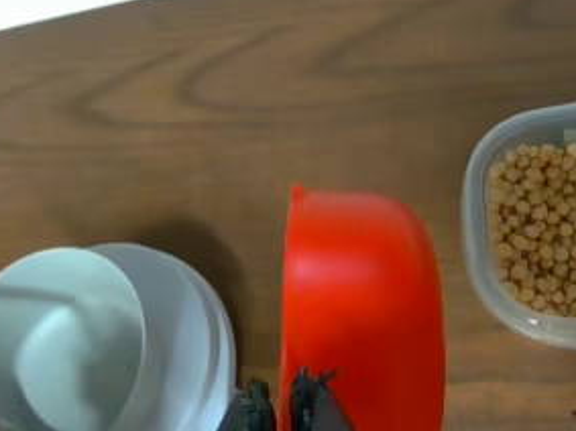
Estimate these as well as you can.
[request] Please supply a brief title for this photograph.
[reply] Red Scoop Above a Wooden Table
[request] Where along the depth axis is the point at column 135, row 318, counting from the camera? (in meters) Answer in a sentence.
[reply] From where the picture was taken, the point at column 135, row 318 is about 0.372 metres away.
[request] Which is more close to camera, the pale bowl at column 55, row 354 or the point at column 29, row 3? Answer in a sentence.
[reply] For the pale bowl at column 55, row 354 versus the point at column 29, row 3, closer to the camera is the pale bowl at column 55, row 354.
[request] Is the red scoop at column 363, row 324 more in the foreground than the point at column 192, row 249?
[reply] yep
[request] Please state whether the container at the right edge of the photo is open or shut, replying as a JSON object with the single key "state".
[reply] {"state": "open"}
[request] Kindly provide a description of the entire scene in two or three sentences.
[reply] The photo looks down on a brown wood-grain surface, with a bright red, curved implement extending from the bottom edge near the centre. At the lower left, a pale cup-like vessel rests on white dishware. At the right, a translucent container holds many small, round, beige pieces resembling dried beans.
